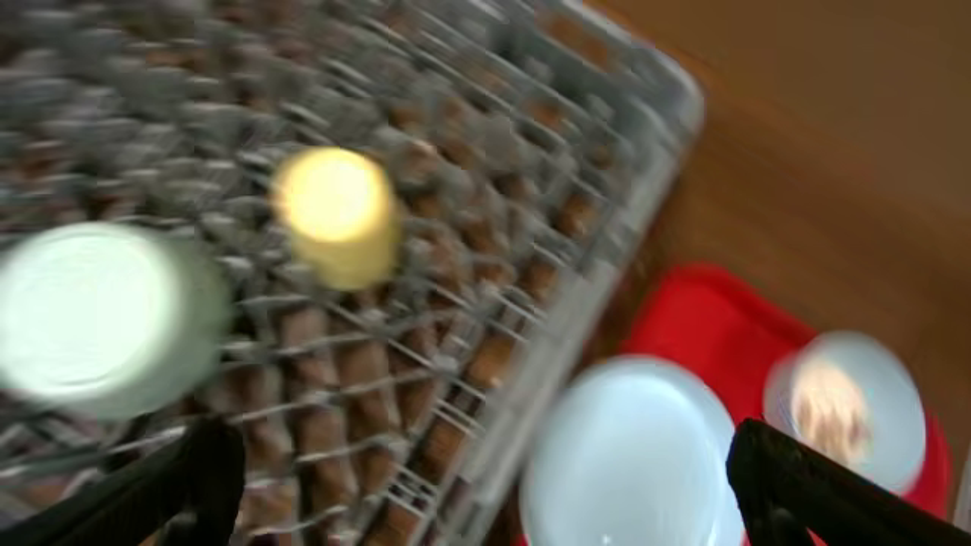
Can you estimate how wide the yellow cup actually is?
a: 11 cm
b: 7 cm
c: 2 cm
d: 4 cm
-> b
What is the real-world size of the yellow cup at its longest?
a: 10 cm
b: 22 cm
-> a
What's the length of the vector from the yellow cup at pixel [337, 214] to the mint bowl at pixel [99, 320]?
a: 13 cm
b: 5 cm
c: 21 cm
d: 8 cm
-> a
